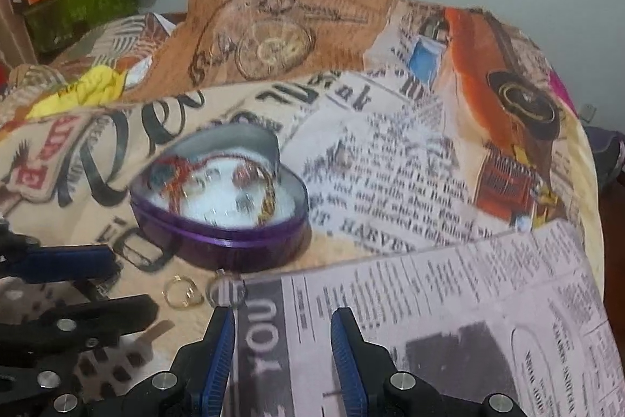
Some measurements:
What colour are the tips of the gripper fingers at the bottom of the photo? Blue
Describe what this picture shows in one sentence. A robotic gripper reaches over a bed with a printed cover, where an open heart-shaped tin of jewellery sits with two rings lying beside it.
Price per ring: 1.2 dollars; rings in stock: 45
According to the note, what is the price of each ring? Each ring costs 1.2 dollars.
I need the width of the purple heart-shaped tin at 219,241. approximately 0.099m
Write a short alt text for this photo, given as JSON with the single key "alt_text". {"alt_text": "Gripper in front of an open heart-shaped tin of jewellery on a printed bedspread"}
